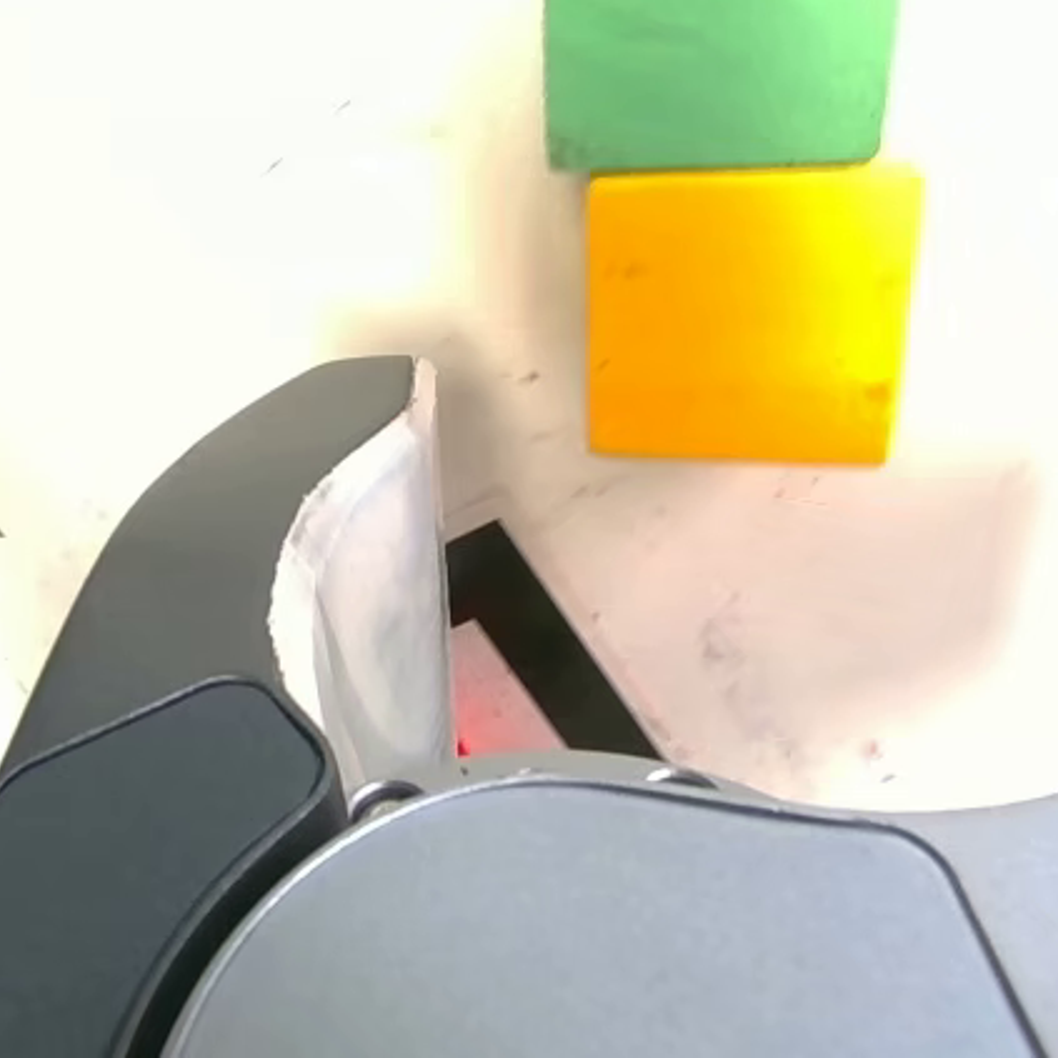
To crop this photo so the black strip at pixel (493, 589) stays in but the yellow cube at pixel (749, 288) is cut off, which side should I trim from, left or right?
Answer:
right
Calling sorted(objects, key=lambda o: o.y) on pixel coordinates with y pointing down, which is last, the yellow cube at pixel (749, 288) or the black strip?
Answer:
the black strip
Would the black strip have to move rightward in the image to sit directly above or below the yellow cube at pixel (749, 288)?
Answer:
yes
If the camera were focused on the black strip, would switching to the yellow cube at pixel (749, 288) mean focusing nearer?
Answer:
yes
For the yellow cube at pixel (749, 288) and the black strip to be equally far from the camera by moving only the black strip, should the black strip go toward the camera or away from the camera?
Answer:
toward the camera
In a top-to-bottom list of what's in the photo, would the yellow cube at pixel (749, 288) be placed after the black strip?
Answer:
no
